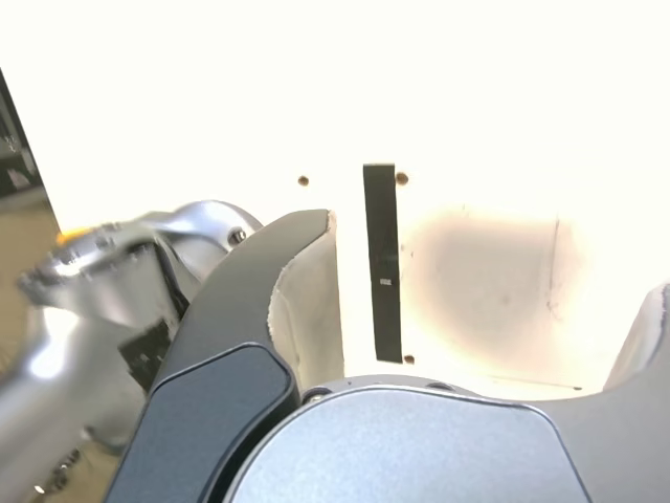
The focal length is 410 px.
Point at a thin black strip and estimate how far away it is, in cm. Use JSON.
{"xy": [382, 262], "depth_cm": 27.7}
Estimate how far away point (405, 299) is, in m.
0.283
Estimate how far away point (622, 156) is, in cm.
21.0
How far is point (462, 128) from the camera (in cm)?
22.8
